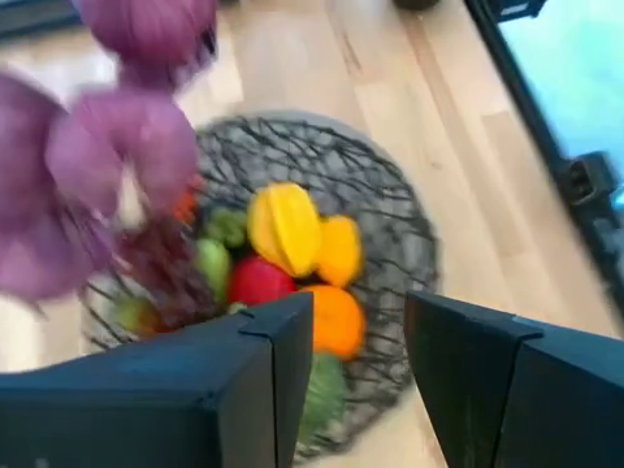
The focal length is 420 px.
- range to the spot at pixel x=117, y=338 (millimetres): 381
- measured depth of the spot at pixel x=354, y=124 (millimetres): 534
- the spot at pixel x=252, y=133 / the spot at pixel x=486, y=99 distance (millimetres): 319
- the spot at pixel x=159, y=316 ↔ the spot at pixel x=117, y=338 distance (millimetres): 44
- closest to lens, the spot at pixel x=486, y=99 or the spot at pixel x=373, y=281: spot at pixel x=373, y=281
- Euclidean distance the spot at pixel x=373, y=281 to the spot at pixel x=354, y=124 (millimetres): 209
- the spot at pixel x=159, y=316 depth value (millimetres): 377
